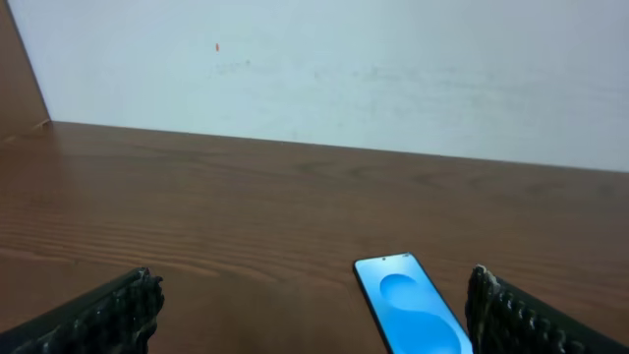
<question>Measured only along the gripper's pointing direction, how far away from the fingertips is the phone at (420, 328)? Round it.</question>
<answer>13 cm</answer>
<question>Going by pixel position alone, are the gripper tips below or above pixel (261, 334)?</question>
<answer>above</answer>
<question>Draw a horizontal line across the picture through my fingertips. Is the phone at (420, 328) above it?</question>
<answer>nope</answer>
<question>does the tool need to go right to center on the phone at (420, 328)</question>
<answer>yep</answer>
